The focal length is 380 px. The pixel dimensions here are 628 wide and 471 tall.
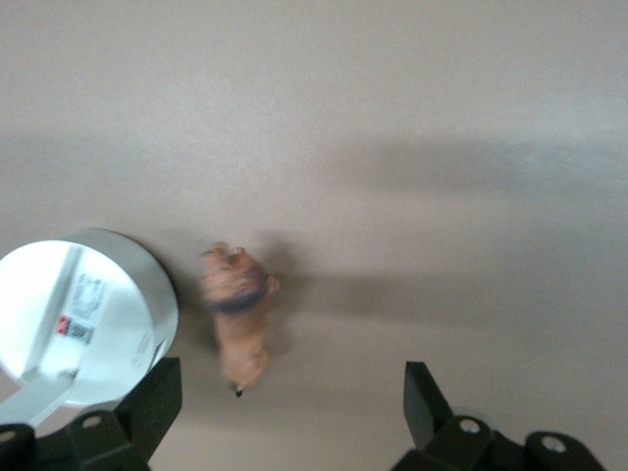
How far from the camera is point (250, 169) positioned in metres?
0.251

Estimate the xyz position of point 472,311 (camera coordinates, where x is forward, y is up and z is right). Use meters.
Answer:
(0.262, -0.050, 0.107)

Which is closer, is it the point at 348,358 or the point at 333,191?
the point at 333,191

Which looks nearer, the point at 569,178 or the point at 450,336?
the point at 569,178

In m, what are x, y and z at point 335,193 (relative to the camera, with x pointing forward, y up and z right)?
(0.251, 0.030, 0.012)

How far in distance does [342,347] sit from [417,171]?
13.4 centimetres

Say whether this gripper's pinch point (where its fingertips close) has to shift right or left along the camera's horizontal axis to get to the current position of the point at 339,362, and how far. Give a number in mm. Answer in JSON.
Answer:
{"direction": "right", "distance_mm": 26}

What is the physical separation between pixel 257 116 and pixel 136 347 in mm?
170

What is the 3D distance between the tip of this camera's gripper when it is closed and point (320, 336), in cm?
11.1

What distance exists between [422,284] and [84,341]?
0.773ft

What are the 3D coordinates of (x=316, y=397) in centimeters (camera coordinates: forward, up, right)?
(28.6, -11.9, 0.0)

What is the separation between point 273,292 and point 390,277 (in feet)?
0.269

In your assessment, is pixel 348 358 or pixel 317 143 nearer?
pixel 317 143

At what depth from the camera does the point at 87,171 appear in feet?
0.849

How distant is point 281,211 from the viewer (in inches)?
10.07

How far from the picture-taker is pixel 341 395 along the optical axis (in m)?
0.284

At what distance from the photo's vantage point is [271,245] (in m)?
0.262

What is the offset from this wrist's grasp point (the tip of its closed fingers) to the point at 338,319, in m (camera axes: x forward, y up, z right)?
(0.106, 0.006, 0.025)

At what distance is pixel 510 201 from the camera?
0.244 meters

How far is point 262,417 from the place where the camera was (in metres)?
0.293

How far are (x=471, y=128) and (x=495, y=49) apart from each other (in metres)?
0.046

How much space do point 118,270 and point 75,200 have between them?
0.071 m

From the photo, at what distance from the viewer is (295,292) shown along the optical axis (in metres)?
0.268

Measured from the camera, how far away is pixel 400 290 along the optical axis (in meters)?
0.262

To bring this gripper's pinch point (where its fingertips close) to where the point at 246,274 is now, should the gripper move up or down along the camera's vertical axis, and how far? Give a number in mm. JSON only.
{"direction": "up", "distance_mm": 44}
